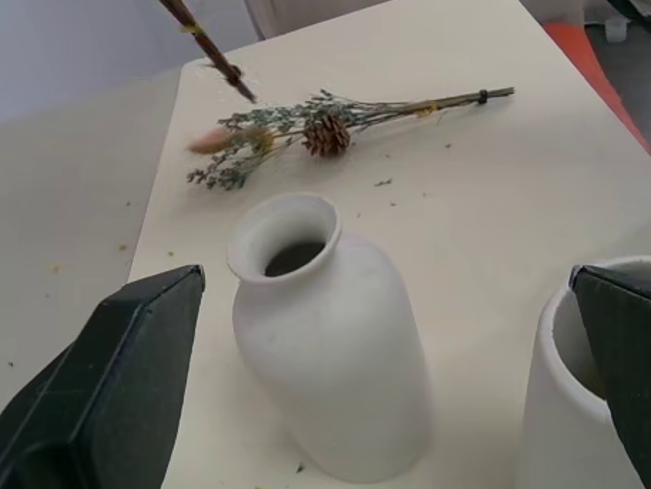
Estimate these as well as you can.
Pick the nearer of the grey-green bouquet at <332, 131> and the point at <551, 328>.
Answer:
the point at <551, 328>
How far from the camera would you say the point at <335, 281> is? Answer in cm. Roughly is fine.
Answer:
around 21cm
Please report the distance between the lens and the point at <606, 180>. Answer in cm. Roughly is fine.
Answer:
around 35cm
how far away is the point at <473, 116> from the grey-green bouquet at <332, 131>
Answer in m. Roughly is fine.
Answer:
around 0.11m
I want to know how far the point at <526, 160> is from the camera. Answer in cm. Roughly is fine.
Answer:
around 39cm
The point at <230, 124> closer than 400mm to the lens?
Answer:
no
